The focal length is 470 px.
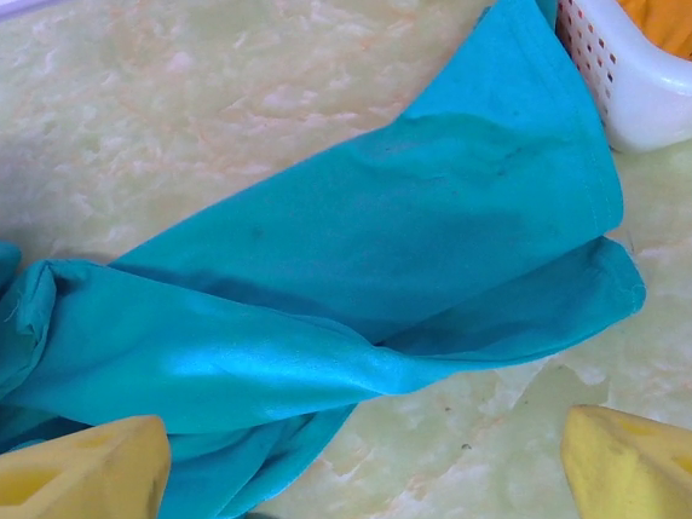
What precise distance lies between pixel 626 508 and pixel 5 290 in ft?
1.08

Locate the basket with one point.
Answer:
[643, 91]

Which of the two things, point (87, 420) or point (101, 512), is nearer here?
point (101, 512)

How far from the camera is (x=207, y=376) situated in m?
0.23

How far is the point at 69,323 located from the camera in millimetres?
272

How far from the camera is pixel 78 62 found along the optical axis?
387mm

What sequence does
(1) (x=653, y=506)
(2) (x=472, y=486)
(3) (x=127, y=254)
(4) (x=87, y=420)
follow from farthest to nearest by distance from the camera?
(3) (x=127, y=254), (4) (x=87, y=420), (2) (x=472, y=486), (1) (x=653, y=506)

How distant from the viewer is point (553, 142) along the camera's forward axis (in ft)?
0.81

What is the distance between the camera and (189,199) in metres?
0.32

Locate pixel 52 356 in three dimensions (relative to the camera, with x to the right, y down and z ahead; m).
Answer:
(-0.165, 0.054, 0.267)

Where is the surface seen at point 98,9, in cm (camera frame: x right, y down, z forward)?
(-21.7, -22.0, 40.9)

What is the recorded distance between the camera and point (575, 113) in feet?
0.79

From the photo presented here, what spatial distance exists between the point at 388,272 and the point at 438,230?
0.118 feet

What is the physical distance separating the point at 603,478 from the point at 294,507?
0.616ft

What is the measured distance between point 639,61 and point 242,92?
0.26 metres

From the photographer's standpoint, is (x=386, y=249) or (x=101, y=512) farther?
(x=386, y=249)

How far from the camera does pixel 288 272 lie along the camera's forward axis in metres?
0.27

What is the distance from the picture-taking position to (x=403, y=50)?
0.33 meters
